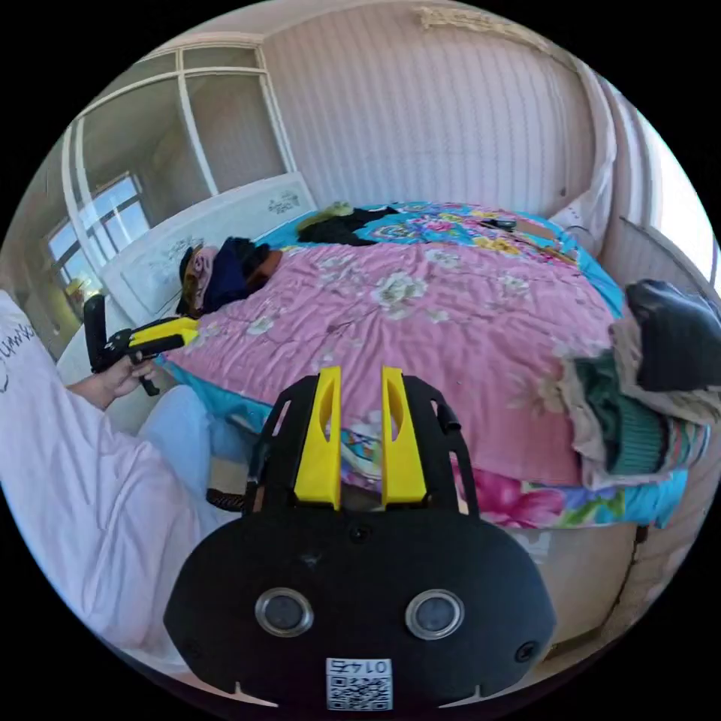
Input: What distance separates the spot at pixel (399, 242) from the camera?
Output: 0.782 metres
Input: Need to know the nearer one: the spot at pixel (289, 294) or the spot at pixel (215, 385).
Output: the spot at pixel (215, 385)
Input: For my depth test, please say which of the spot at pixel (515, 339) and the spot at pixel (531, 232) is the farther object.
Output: the spot at pixel (531, 232)
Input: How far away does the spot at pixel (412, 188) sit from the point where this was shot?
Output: 1.294 metres
